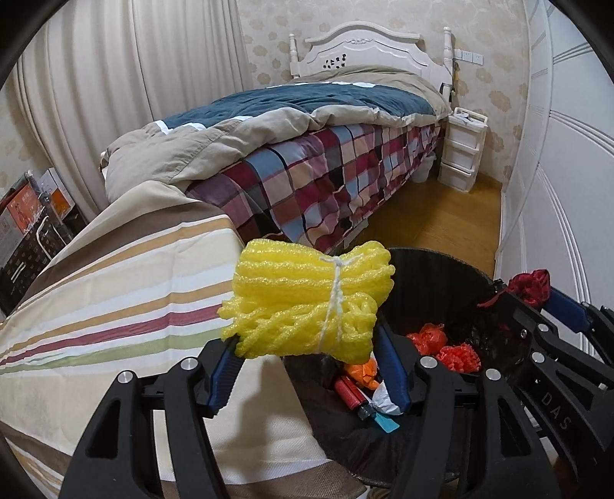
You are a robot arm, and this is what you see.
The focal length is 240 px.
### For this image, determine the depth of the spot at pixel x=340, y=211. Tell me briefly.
Roughly 679 mm.

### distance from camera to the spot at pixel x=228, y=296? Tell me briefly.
Approximately 166 mm.

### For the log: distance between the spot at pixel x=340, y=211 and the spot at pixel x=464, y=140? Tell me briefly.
Roughly 1249 mm in a straight line.

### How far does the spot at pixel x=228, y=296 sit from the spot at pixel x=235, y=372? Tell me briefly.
~89 mm

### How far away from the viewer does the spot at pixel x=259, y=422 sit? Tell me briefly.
About 103 mm.

